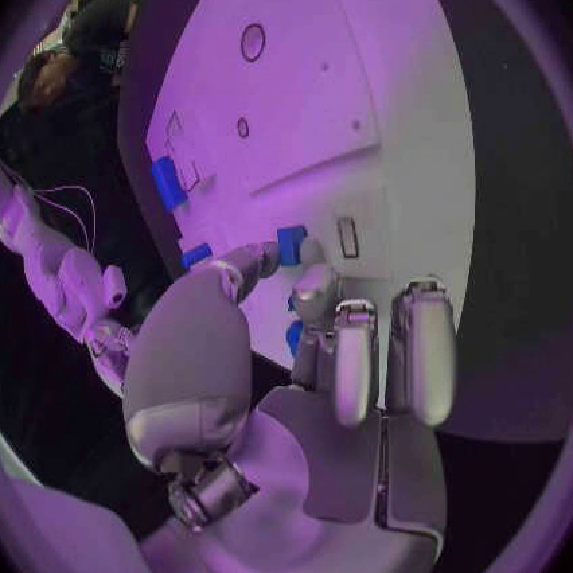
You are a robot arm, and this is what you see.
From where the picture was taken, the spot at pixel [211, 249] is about 211 millimetres away.
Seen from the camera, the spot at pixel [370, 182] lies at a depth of 93 millimetres.
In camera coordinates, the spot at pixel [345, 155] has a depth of 92 millimetres.
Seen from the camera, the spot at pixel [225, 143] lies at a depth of 129 millimetres.
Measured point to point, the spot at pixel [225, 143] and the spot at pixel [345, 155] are 97 millimetres apart.
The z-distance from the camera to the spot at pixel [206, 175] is 158 millimetres.
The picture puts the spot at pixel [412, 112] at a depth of 65 millimetres.
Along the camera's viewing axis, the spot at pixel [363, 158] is 89 millimetres out.
